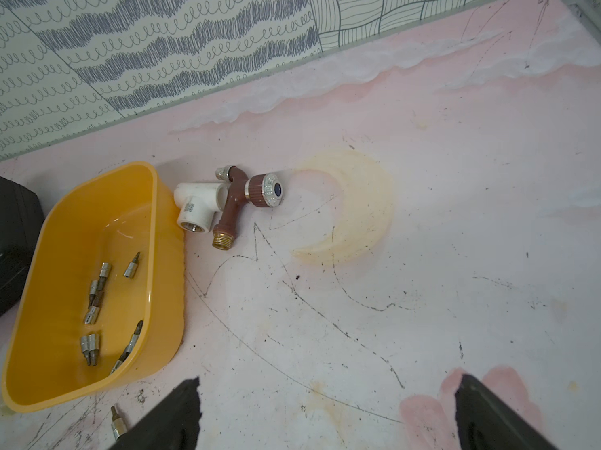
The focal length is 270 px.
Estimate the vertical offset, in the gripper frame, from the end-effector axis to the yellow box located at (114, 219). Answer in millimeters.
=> Down by 68 millimeters.
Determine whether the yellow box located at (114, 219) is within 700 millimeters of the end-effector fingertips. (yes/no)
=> Yes.
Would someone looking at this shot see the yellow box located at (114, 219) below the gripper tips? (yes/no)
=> No.
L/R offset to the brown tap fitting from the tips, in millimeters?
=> Left by 77 millimeters.
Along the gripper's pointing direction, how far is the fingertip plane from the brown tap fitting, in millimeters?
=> 240 millimeters.
